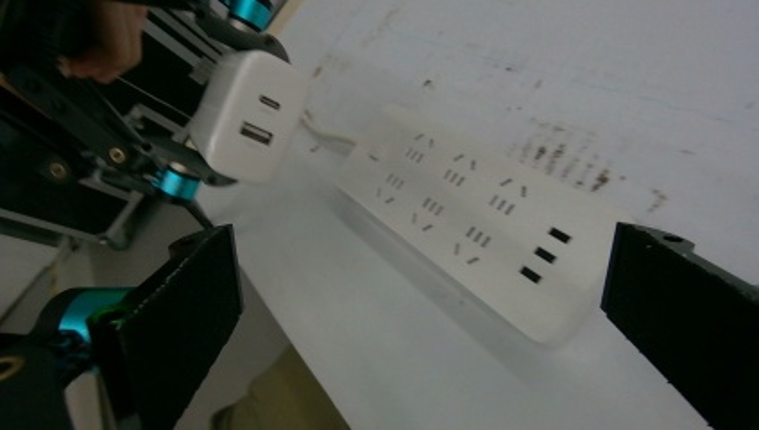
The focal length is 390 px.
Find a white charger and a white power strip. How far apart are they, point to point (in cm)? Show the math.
White charger: pixel (244, 124), depth ≈ 14.0 cm
White power strip: pixel (514, 232), depth ≈ 23.3 cm
Difference in the image plane ≈ 13.7 cm
Depth difference = 23.3 − 14.0 = 9.3 cm
Total distance = √(difference in the image plane² + depth difference²) = √(13.7² + 9.3²) = 16.6 cm
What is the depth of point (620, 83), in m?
0.262
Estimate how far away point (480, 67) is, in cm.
33.2
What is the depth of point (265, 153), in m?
0.146
